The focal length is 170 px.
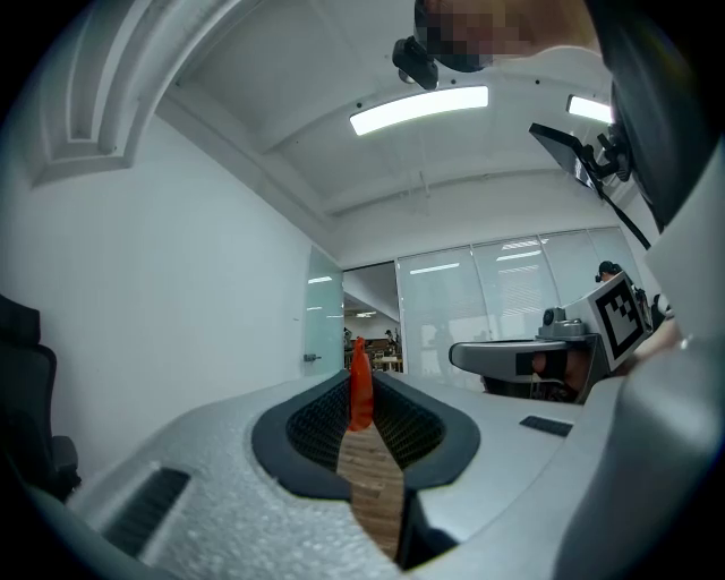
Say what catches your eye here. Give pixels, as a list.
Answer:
- shrimp (360,386)

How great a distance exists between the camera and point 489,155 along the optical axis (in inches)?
72.76

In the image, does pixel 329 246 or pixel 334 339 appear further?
pixel 329 246

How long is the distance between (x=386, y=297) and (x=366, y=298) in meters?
0.478

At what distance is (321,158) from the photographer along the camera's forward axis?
6.368 feet

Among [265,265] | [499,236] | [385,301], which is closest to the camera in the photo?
[265,265]

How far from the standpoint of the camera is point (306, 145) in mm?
1722

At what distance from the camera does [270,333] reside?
1412mm

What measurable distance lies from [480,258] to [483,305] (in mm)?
644

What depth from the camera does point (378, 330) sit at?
409.8 centimetres

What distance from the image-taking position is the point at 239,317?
1157mm

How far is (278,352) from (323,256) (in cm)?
138.8

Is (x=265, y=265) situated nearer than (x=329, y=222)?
Yes

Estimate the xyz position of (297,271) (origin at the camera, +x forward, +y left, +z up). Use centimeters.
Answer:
(186.9, 74.2, 19.0)

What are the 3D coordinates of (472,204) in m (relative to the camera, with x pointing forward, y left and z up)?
(2.267, -1.737, 1.320)

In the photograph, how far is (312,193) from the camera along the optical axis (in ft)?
8.096

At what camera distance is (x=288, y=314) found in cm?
166.3

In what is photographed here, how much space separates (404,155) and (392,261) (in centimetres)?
152.8
